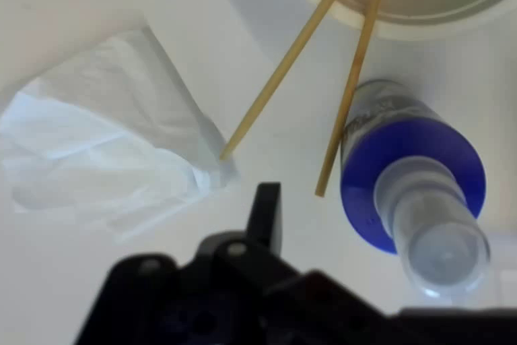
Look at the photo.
The crumpled tissue has a width of 5.2 inches.
The estimated depth of the crumpled tissue from the camera is 11.3 inches.
